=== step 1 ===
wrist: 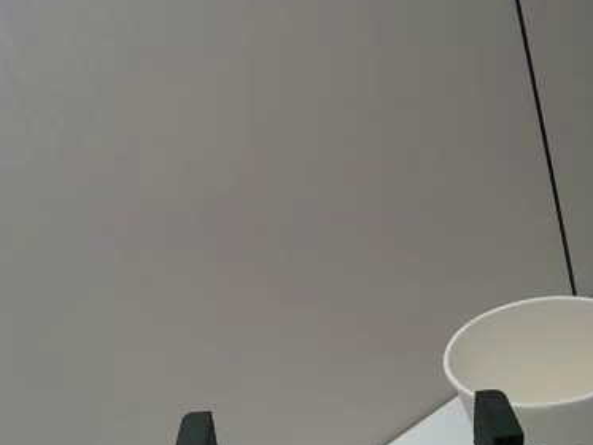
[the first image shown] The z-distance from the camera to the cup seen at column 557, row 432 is 24.9 cm.
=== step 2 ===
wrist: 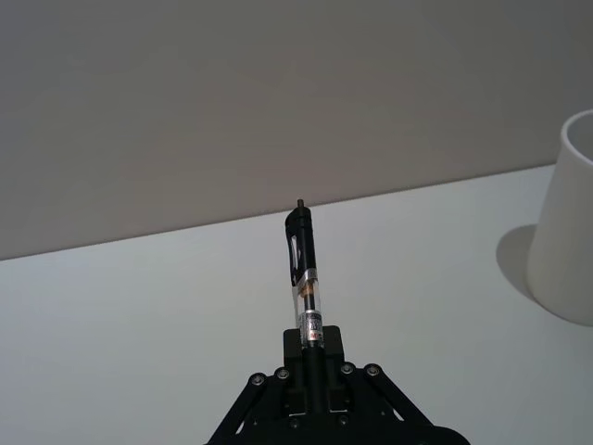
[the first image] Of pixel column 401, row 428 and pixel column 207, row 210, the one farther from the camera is pixel column 401, row 428.
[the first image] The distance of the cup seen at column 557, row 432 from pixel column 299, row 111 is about 21.9 cm.
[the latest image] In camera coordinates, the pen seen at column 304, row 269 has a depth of 18.5 cm.
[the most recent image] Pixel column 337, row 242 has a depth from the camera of 30.3 cm.
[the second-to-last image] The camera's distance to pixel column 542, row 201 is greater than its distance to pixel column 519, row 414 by 22.7 cm.
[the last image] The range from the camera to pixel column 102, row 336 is 24.9 cm.
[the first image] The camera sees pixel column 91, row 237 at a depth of 32.3 cm.
